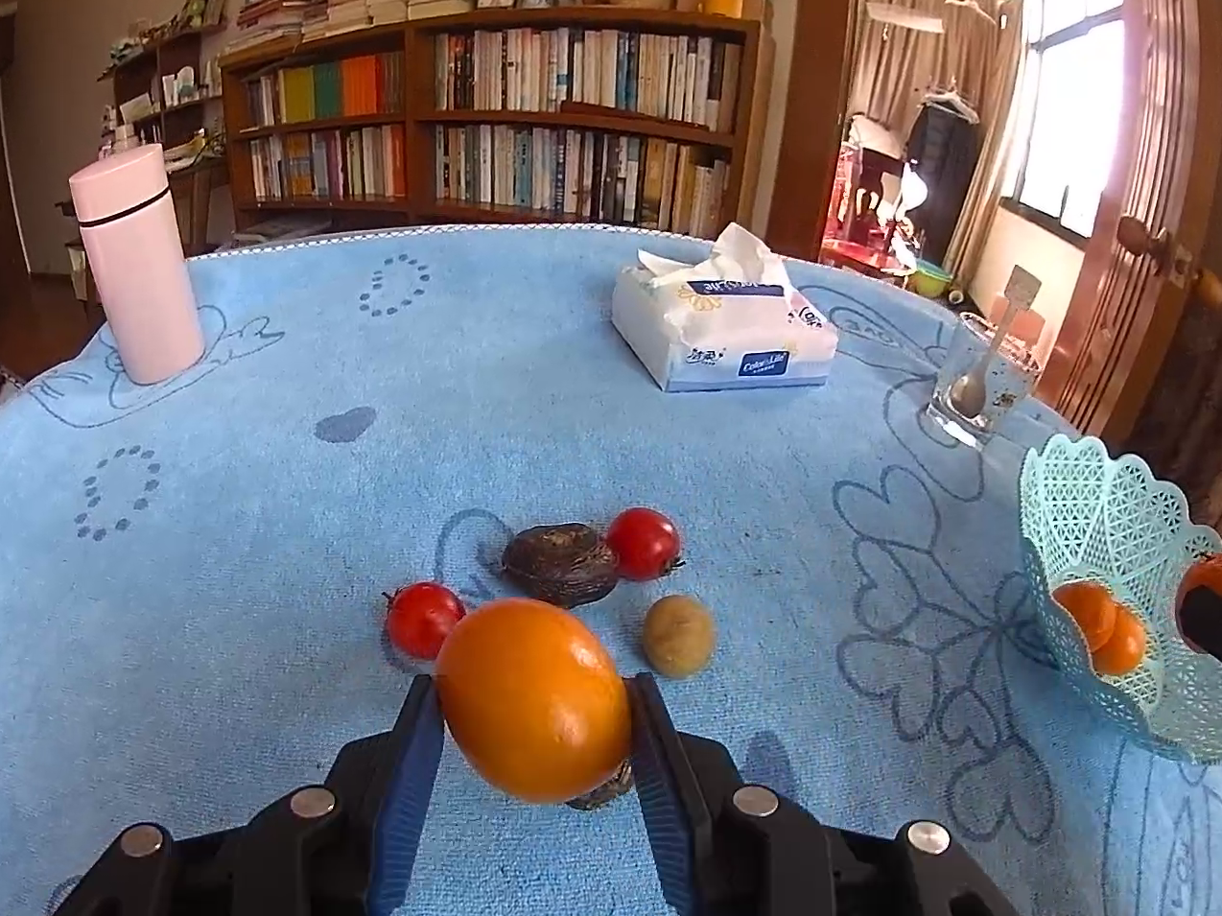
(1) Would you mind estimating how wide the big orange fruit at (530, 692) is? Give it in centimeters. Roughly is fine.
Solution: Around 3 centimetres.
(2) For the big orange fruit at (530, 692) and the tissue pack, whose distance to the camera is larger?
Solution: The tissue pack.
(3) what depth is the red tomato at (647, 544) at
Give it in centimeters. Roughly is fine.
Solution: Around 22 centimetres.
